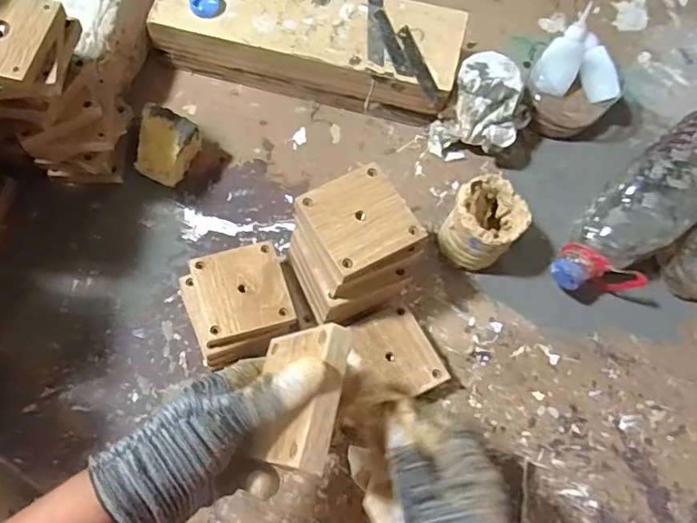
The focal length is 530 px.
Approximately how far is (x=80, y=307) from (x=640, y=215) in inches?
21.59

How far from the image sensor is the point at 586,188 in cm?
64.3

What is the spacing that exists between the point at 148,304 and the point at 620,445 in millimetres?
471

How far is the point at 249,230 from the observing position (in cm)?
56.8

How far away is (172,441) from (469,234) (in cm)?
34.5

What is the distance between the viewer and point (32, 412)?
1.471ft

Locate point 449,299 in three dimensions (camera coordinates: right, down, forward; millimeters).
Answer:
(99, 40, 577)

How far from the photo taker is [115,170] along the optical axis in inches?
21.66

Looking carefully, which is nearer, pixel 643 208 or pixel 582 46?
pixel 643 208

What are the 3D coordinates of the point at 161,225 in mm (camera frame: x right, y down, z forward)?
(-207, -40, 553)

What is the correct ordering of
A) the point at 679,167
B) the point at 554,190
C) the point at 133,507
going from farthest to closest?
the point at 554,190 → the point at 679,167 → the point at 133,507

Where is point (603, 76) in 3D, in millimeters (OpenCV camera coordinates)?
(262, -198, 627)

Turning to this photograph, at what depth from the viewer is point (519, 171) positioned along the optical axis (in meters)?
0.647

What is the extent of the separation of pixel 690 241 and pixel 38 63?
0.614 m

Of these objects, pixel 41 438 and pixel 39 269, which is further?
pixel 39 269

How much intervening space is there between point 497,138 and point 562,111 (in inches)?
4.11

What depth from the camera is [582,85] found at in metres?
0.645

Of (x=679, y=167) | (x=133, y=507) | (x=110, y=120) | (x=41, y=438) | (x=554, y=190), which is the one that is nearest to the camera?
(x=133, y=507)

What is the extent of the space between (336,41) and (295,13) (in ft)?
0.190

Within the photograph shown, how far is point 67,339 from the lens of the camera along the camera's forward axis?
48.6 cm

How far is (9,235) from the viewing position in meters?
0.519

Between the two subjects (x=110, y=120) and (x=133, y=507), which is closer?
(x=133, y=507)

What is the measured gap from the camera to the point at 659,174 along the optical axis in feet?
1.859
